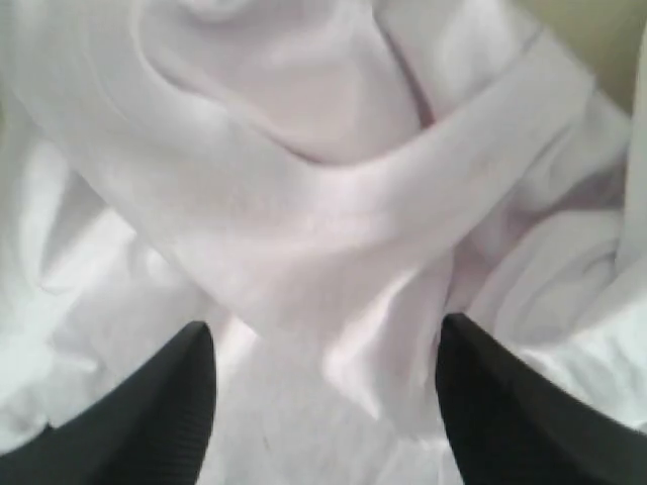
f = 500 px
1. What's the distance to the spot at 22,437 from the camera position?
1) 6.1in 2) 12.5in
2) 12.5in
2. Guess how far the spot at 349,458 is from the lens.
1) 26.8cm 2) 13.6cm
1) 26.8cm
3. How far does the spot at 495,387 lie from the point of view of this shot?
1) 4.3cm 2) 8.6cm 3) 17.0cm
2) 8.6cm
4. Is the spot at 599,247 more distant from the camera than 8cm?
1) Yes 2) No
1) Yes
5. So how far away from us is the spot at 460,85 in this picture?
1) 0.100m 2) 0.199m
2) 0.199m
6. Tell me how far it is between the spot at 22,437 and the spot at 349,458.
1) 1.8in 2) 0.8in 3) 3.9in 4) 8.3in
4) 8.3in
